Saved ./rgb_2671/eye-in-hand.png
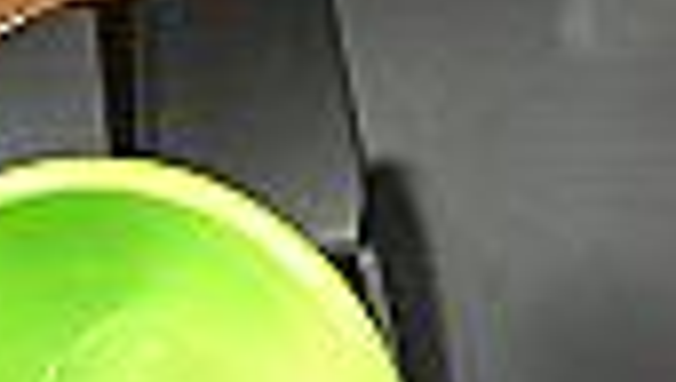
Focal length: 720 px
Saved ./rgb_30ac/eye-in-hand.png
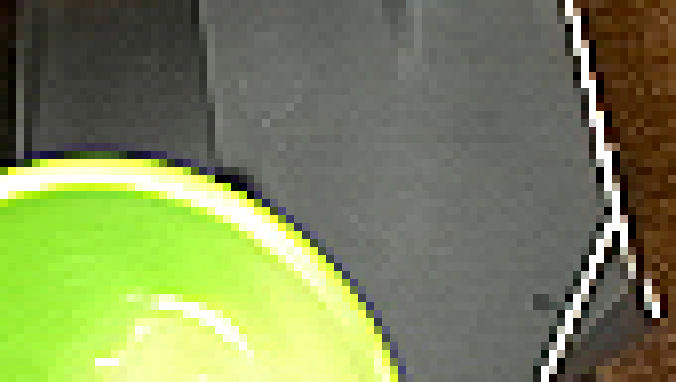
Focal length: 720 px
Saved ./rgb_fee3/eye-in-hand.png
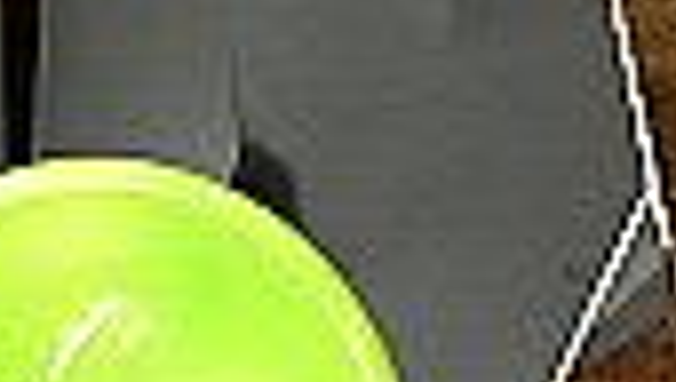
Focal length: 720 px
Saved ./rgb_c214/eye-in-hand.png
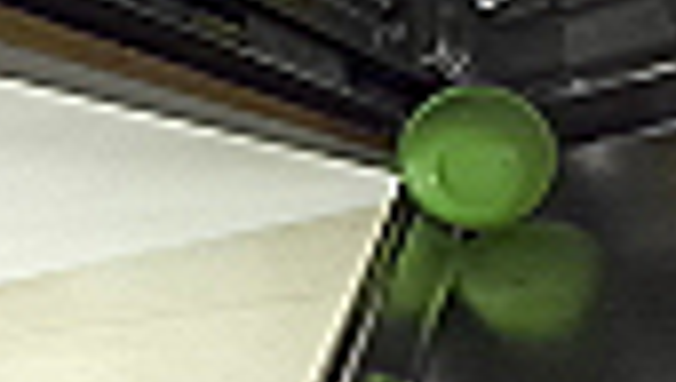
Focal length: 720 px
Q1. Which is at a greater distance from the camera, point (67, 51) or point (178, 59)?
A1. Probably point (178, 59).

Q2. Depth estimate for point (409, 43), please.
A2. Approximately 746 mm.

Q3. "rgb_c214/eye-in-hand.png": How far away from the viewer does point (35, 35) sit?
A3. Estimated at 356 mm.

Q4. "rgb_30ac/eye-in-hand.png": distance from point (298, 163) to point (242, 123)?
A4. ~46 mm

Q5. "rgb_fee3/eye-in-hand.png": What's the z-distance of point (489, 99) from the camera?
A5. About 409 mm from the camera.

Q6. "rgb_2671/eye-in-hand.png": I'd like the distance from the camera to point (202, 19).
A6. Estimated at 551 mm.

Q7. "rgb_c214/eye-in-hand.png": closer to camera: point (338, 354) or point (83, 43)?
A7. point (83, 43)

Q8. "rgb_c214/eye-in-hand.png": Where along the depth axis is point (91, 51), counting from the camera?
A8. Approximately 389 mm.

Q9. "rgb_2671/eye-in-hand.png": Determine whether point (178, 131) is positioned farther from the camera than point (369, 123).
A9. Yes.

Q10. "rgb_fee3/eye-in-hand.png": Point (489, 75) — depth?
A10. 410 mm from the camera.

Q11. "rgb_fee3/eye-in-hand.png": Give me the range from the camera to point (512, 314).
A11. Close to 387 mm.

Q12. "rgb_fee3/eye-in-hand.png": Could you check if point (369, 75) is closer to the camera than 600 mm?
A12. Yes.

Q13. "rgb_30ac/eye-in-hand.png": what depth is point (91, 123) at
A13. Its depth is about 533 mm.

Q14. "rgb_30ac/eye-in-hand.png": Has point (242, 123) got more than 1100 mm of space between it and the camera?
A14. No.

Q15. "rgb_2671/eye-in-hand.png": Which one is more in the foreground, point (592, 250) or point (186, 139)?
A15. Closer: point (592, 250)

